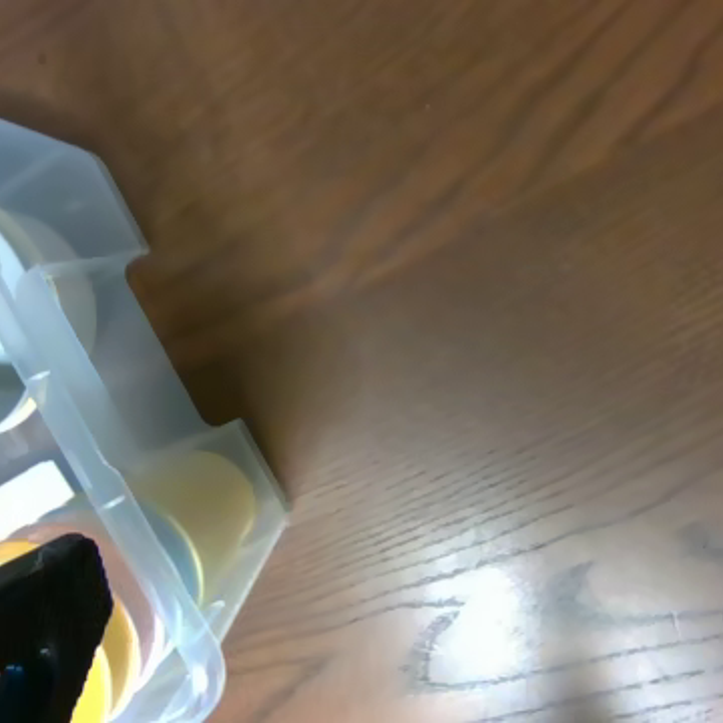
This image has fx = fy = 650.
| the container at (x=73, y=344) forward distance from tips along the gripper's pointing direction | 5.5 in |
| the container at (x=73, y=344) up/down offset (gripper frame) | 0.8 in down |
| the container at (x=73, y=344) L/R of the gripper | left |
